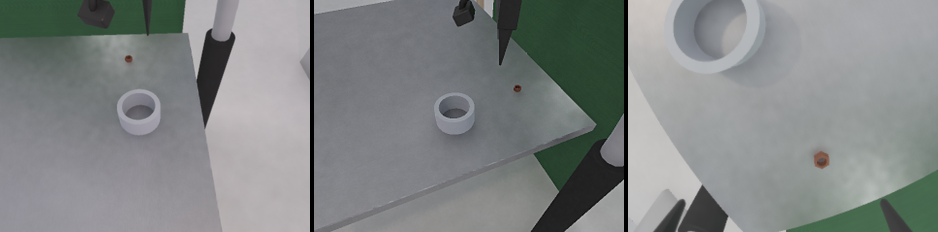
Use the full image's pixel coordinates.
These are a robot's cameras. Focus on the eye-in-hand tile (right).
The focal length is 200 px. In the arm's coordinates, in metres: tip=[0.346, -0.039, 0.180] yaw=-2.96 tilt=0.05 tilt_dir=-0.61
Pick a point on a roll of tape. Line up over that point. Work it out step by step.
Roll of tape: pixel (689, 12)
Going straight down, the gripper lands at: (787, 109)
Error right in the image ≈ -0.105 m
Error up in the image ≈ 0.122 m
Image right, in the arm's axes = (cos(yaw), sin(yaw)) = (cos(-2.96), sin(-2.96)) = (-0.984, -0.181)
Image up, in the arm's axes = (-sin(yaw), cos(yaw)) = (0.181, -0.984)
Move = error right * image right + error up * image up = -0.105 * (-0.984, -0.181) + 0.122 * (0.181, -0.984) = (0.125, -0.101) m
Goal = tip + move = (0.346, -0.039) + (0.125, -0.101) = (0.471, -0.140) m
Length of the move = sqrt(0.125^2 + (-0.101)^2) = 0.161 m
Lined up before moving (within 0.02 m)? 0.161 >= 0.02, so no
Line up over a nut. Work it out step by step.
Nut: pixel (821, 163)
Going straight down, the gripper lands at: (787, 109)
Error right in the image ≈ 0.047 m
Error up in the image ≈ -0.074 m
Image right, in the arm's axes = (cos(yaw), sin(yaw)) = (cos(-2.96), sin(-2.96)) = (-0.984, -0.181)
Image up, in the arm's axes = (-sin(yaw), cos(yaw)) = (0.181, -0.984)
Move = error right * image right + error up * image up = 0.047 * (-0.984, -0.181) + (-0.074) * (0.181, -0.984) = (-0.060, 0.064) m
Goal = tip + move = (0.346, -0.039) + (-0.060, 0.064) = (0.286, 0.025) m
Length of the move = sqrt((-0.060)^2 + 0.064^2) = 0.088 m
Lined up before moving (within 0.02 m)? 0.088 >= 0.02, so no
